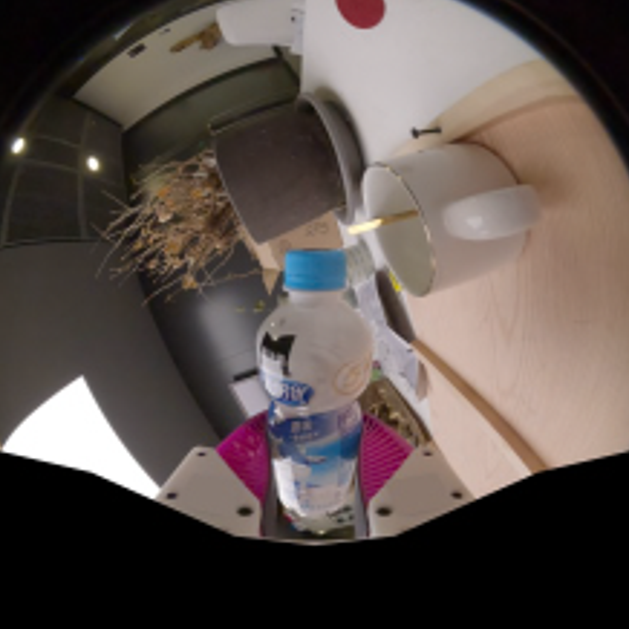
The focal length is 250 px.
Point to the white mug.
434,214

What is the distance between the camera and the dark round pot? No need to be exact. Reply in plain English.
I'd say 31 cm.

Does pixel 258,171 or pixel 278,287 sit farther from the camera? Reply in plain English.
pixel 278,287

